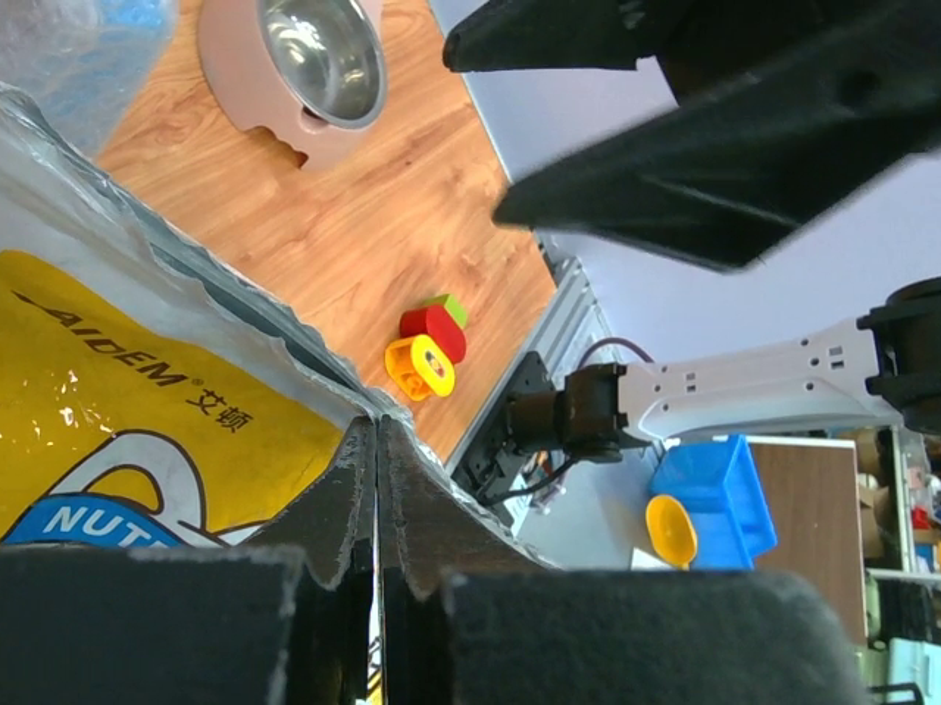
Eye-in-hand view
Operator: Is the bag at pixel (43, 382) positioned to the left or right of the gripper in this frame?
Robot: Left, I think.
